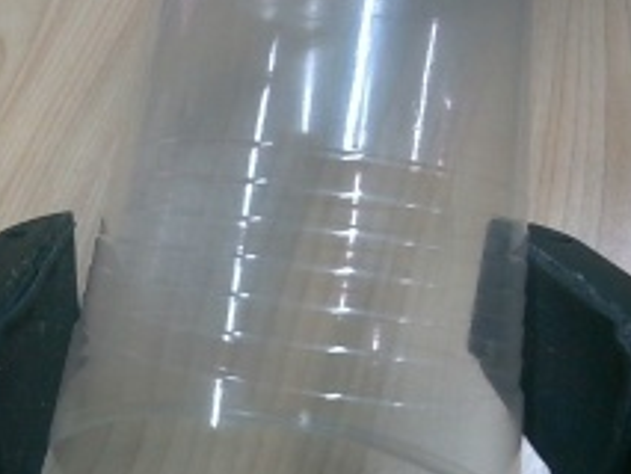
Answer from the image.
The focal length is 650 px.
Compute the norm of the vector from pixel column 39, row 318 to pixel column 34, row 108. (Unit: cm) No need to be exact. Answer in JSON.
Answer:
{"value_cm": 16}
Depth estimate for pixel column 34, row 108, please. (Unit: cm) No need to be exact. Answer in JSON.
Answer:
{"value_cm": 21}
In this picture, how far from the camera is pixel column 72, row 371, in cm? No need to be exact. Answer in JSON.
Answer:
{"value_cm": 9}
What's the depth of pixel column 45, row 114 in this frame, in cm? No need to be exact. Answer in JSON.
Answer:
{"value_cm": 21}
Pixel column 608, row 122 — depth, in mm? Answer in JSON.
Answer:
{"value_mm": 208}
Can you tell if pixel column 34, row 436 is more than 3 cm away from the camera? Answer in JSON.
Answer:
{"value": true}
